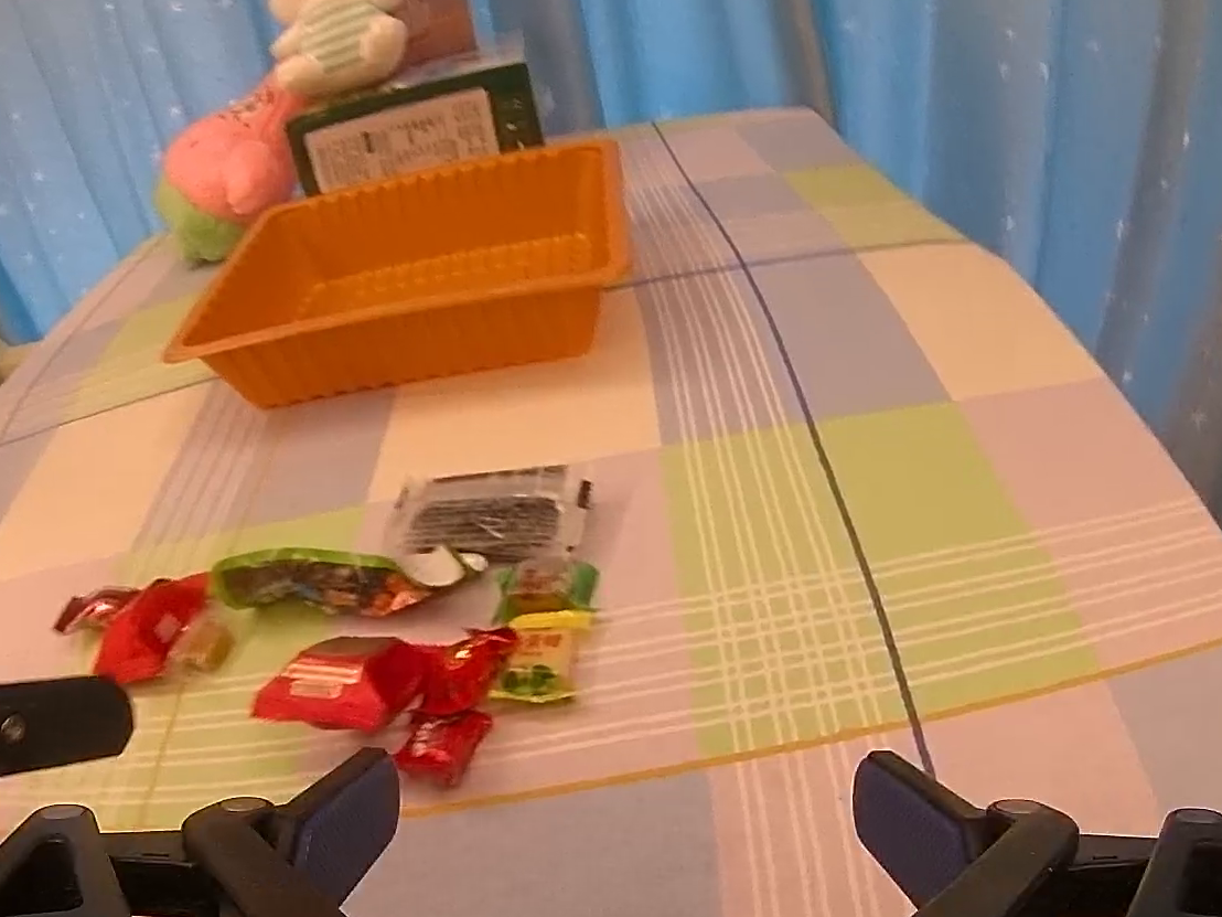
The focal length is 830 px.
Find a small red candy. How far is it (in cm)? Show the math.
Location: (440, 744)
Endpoints: (411, 725), (471, 757)
Size in the image = sqrt((471 - 411)^2 + (757 - 725)^2) = 68 px
True size ≈ 2.3 cm
Depth = focal length * true size / size in the image = 830 * 2.3 / 68 = 28.1 cm
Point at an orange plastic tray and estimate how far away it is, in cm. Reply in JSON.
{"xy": [471, 266], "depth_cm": 55.3}
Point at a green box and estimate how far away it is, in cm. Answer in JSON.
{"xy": [471, 106], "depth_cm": 57.1}
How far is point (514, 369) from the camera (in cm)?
45.6
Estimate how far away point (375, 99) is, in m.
0.556
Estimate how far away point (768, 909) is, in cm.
22.7
